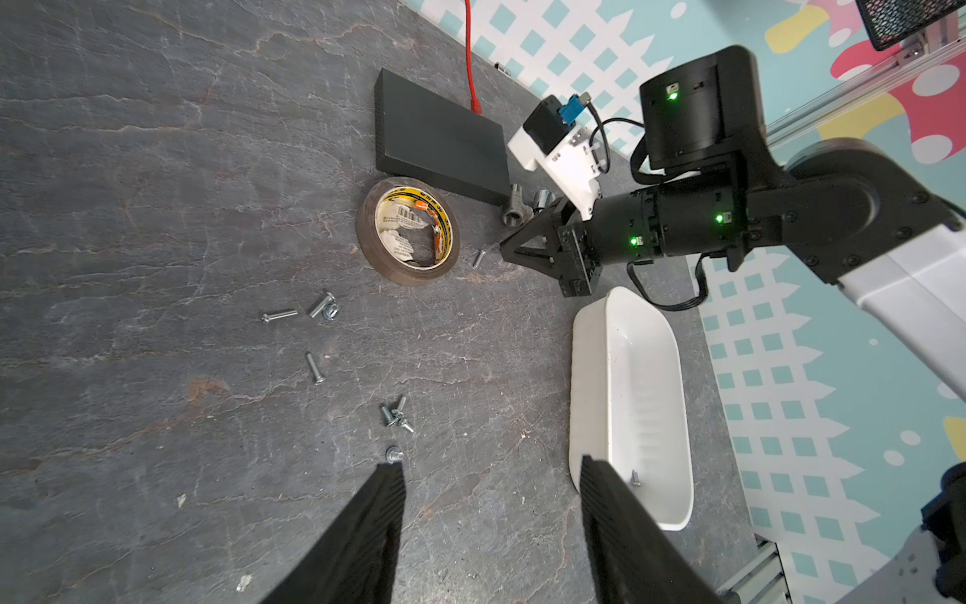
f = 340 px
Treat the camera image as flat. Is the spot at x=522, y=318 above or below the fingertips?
above
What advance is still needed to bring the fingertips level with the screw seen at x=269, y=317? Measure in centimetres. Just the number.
15
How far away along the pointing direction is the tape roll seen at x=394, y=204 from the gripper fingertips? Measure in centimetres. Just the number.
26
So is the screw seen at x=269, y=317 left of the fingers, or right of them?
left
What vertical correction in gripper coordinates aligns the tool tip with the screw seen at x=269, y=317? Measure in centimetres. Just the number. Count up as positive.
-4
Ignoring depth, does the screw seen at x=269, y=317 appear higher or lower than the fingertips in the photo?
higher
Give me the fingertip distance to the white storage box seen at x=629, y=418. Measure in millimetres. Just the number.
427
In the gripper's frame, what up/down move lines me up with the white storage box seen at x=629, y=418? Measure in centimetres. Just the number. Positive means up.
-26
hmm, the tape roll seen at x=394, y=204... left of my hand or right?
left
